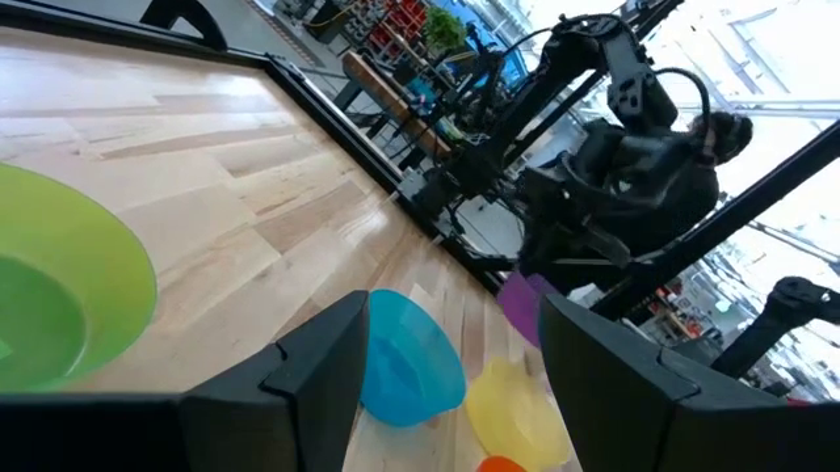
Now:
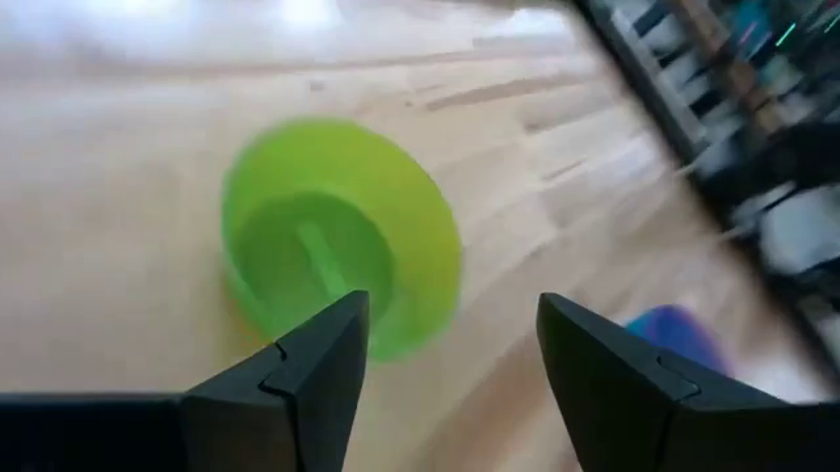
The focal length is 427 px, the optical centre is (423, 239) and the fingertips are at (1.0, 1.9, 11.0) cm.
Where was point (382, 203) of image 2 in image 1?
[54, 250]
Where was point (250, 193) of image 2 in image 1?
out of view
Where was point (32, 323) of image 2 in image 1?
out of view
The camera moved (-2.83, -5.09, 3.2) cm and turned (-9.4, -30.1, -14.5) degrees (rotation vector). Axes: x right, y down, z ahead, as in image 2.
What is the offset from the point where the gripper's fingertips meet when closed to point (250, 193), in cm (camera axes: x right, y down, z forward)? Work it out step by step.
In image 1: out of view, so can't triangulate
Depth ≈ 20.4 cm
Right of the camera = (x - centre x) * depth / focal length = (250 - 423) * 20.4 / 427 = -8.3 cm
Down from the camera = (y - centre y) * depth / focal length = (193 - 239) * 20.4 / 427 = -2.2 cm
From the fingertips = (right, down, depth) - fingertips = (-8.3, -2.2, 20.4) - (1.0, 1.9, 11.0) = (-9.3, -4.1, 9.4) cm
Between the fingers? no
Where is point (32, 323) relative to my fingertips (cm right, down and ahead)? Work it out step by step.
In image 1: out of view, so can't triangulate
Depth ≈ 15.3 cm
Right of the camera ≈ -14.2 cm
Down from the camera ≈ 3.0 cm
From the fingertips = (right, down, depth) - fingertips = (-14.2, 3.0, 15.3) - (1.0, 1.9, 11.0) = (-15.2, 1.1, 4.3) cm
Between the fingers? no
